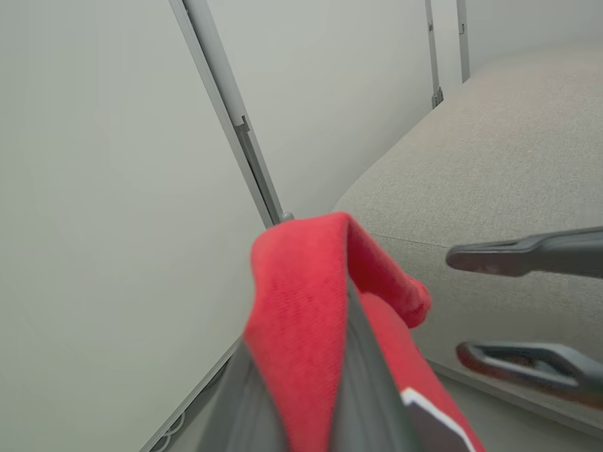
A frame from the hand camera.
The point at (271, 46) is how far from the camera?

75.4 cm

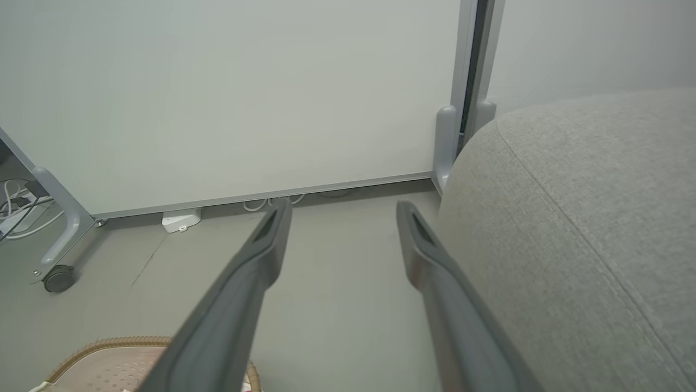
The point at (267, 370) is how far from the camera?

42.9 cm

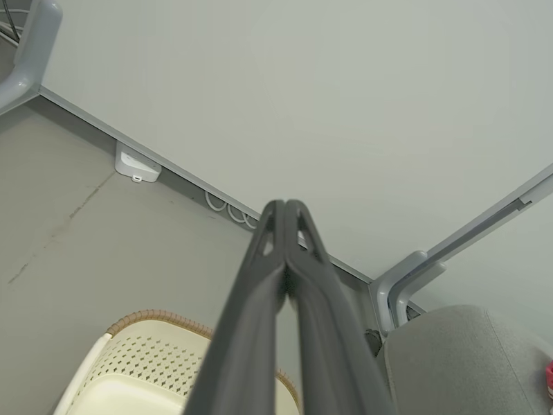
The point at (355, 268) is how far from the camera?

93.5 cm

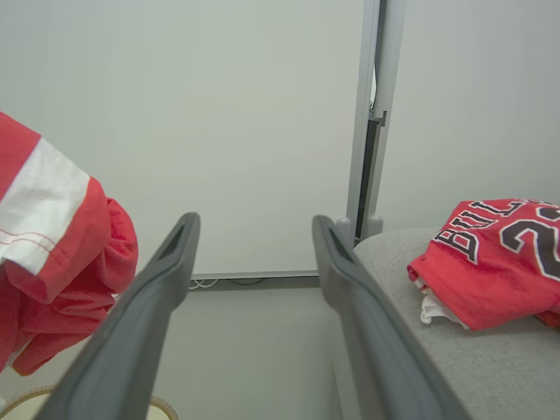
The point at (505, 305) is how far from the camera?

25.6 cm

